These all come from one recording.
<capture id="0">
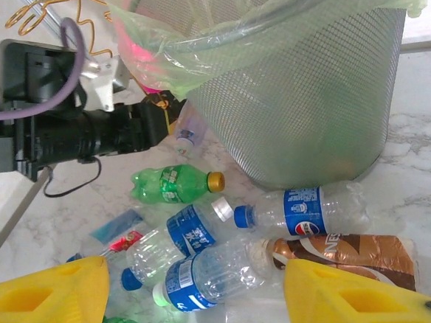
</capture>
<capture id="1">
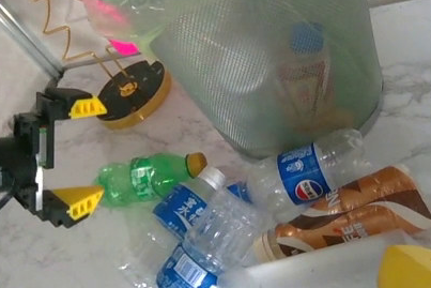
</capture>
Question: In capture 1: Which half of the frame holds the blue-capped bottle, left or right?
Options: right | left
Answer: right

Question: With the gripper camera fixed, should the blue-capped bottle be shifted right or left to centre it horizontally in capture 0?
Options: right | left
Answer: left

